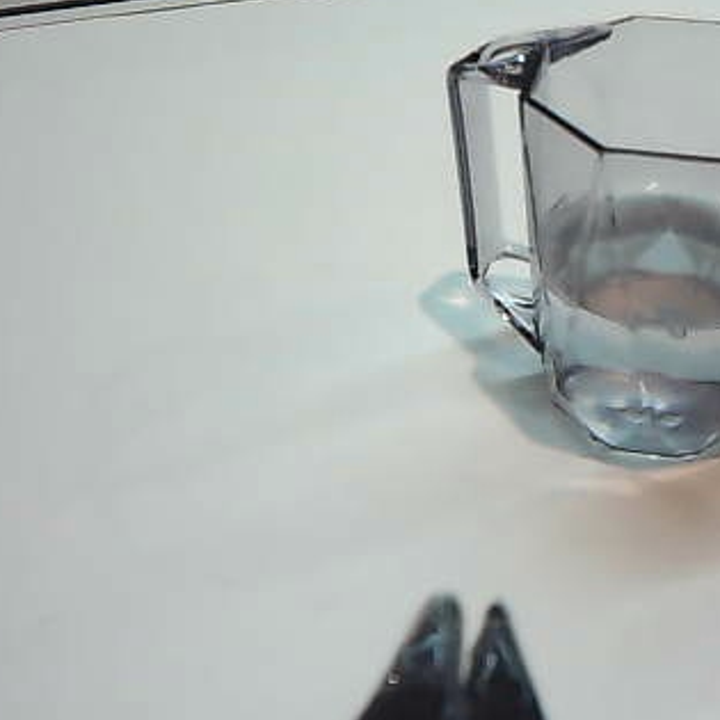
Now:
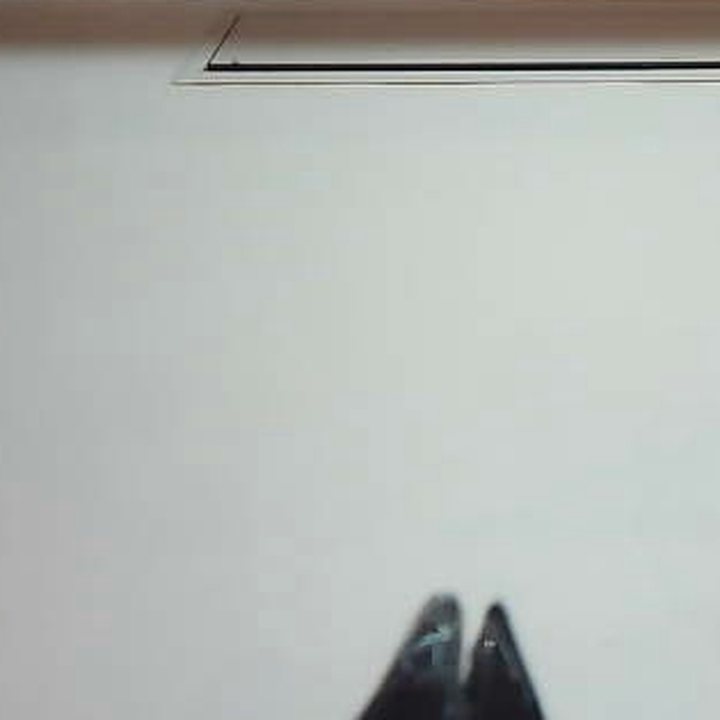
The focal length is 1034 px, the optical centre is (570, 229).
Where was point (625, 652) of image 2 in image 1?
[64, 621]
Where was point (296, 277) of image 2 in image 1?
out of view
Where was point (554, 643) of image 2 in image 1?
out of view
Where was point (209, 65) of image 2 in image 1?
out of view
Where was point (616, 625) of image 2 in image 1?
[55, 595]
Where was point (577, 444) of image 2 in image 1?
[22, 416]
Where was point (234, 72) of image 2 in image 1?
out of view
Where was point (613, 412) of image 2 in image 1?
[69, 372]
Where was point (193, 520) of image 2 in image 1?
out of view
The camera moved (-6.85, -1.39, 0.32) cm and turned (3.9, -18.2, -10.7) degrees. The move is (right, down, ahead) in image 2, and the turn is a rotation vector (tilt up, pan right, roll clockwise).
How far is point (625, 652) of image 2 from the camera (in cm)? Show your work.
In image 1: (64, 621)
Lens distortion: small
With the camera's turn undone = (64, 621) rotated by (-3.9, 18.2, 10.7) degrees = (356, 593)
Parallax in x = 356 - 625 = -269 px
Pixels from centre = 356 - 570 = -214 px
Depth = (focal length * move right - pixels from centre * move ahead) / parallax = (1034 * (-6.85) - (-214) * 0.32) / (-269) = (-7082.9 - (-68.48)) / (-269) = -7014.42 / (-269) = 26.1 cm
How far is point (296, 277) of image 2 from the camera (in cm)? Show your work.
In image 1: out of view, so can't triangulate
Estimated depth: about 41.0 cm
